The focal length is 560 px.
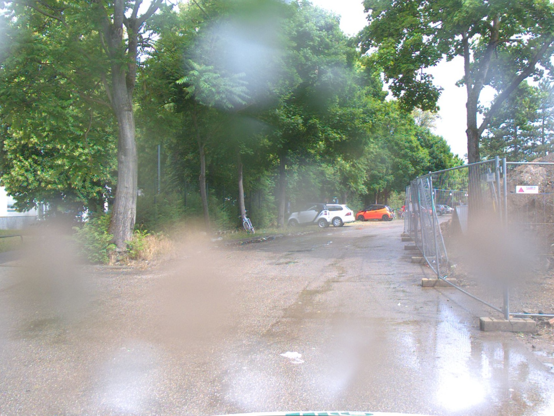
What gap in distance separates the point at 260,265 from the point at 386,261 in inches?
124

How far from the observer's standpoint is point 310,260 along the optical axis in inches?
581

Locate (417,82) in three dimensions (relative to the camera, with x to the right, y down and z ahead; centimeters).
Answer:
(461, -394, 1820)

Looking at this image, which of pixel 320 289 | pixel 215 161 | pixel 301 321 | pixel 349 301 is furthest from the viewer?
pixel 215 161

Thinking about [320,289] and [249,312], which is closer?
[249,312]

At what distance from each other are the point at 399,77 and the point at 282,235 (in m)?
11.1

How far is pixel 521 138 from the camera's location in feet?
228

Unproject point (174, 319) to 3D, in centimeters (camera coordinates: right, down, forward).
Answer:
(-137, 142, 757)

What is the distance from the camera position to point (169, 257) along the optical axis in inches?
582

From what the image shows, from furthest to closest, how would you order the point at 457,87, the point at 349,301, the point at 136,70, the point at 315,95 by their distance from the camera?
the point at 315,95 → the point at 457,87 → the point at 136,70 → the point at 349,301

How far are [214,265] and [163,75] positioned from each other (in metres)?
6.56

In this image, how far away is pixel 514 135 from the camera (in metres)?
70.1

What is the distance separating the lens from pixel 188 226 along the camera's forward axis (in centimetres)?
2047

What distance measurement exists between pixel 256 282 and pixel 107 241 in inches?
174

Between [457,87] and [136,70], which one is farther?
[457,87]

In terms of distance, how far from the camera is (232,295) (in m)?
9.38

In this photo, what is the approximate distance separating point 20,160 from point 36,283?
18508 millimetres

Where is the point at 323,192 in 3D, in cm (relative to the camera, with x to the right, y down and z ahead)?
(375, -123, 4538)

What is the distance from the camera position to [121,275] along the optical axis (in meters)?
12.2

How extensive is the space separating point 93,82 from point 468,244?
427 inches

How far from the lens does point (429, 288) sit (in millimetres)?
10033

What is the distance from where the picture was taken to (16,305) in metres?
8.69

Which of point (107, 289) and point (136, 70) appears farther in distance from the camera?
point (136, 70)
